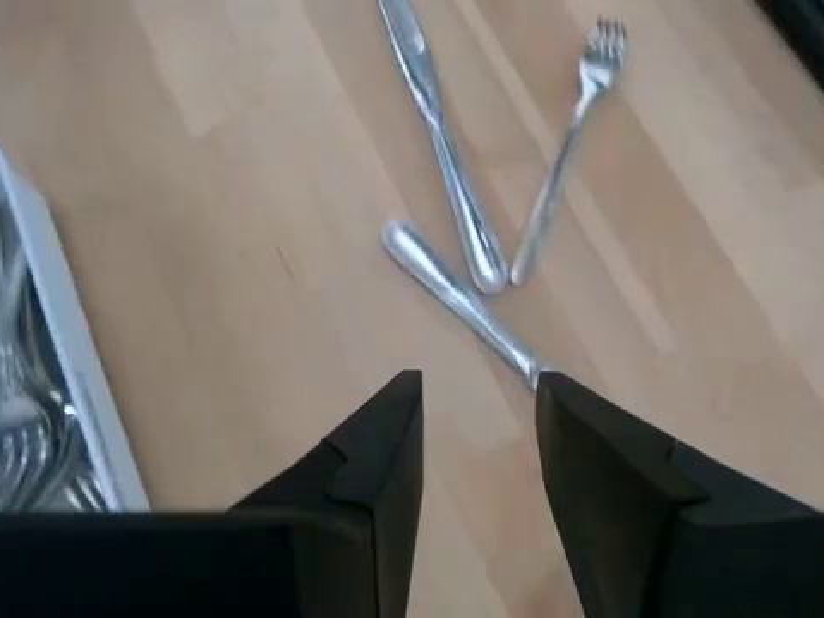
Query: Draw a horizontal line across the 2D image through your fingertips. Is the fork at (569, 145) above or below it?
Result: The fork at (569, 145) appears above the fingertips in the 2D image.
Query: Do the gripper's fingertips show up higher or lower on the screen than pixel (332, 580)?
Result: The gripper's fingertips are higher in the camera image.
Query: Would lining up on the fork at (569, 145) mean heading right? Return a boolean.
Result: True
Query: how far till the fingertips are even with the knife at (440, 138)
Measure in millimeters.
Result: That'd be 239 millimeters.
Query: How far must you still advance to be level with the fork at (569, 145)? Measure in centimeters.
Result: About 23 centimeters.
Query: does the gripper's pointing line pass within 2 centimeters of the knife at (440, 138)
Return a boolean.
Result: False
